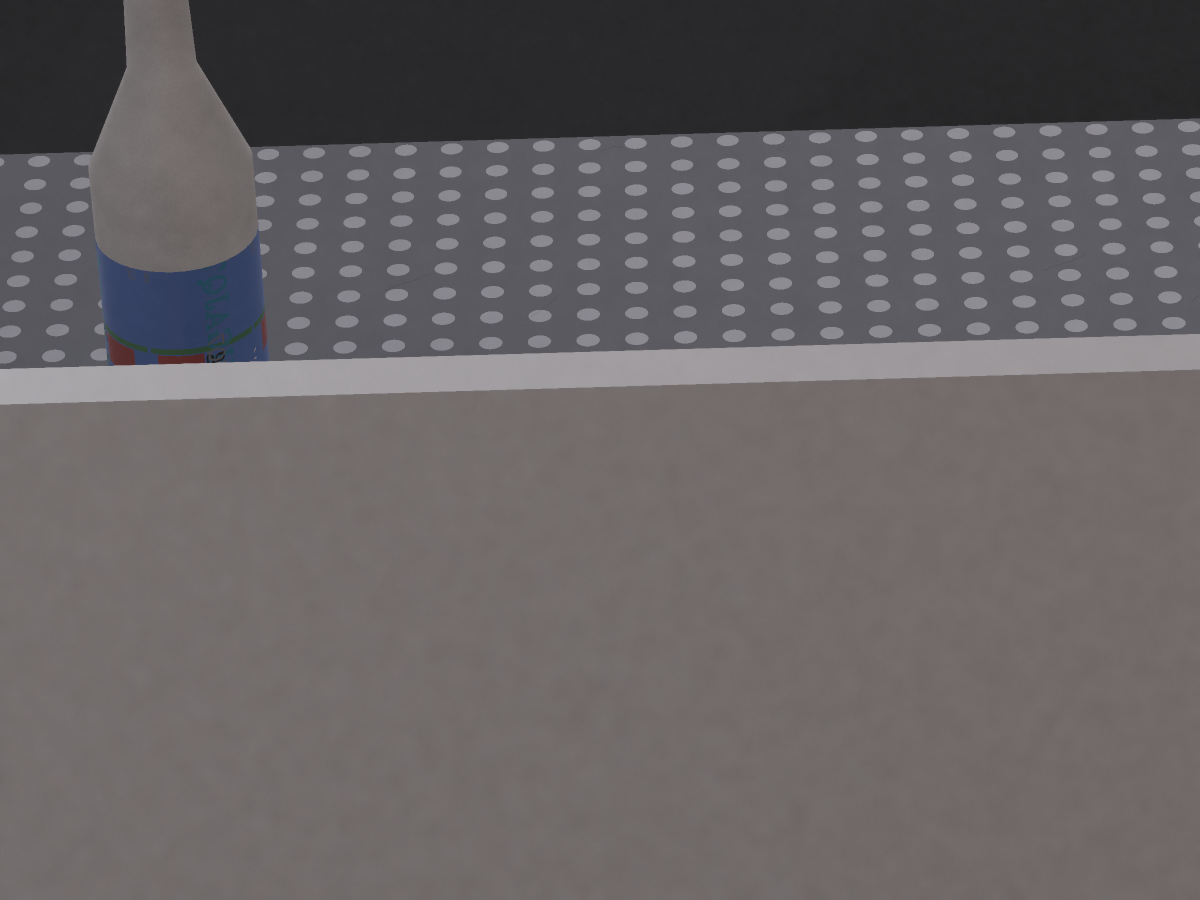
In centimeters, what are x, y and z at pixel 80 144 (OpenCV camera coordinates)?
(-40.6, -23.9, 432.1)

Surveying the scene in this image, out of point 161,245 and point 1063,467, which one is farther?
point 161,245

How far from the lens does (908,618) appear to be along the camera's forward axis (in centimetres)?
170.1

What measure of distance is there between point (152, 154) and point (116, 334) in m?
0.102

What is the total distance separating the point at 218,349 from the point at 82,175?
373 mm

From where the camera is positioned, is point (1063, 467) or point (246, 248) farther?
point (246, 248)

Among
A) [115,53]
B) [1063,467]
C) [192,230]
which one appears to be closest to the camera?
[1063,467]

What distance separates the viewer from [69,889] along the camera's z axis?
5.773 ft

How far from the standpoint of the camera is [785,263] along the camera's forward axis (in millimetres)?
2814

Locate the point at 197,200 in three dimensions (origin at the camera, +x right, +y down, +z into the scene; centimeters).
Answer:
(-18.4, -11.4, 252.1)

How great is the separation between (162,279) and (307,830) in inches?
32.53

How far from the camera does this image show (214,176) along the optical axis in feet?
8.281

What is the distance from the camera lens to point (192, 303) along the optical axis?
2.549 m

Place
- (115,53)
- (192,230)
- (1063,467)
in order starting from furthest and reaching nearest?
(115,53)
(192,230)
(1063,467)

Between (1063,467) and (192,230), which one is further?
(192,230)

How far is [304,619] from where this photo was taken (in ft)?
5.584

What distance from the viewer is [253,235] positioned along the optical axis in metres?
2.560

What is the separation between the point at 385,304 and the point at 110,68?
166.8 centimetres

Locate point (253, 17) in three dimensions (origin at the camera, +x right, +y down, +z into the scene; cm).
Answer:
(-28.1, -35.1, 448.4)

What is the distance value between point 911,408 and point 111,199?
3.056 feet

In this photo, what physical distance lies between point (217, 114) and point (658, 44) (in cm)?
191.5

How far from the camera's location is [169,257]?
99.77 inches

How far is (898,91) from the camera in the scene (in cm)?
434.5
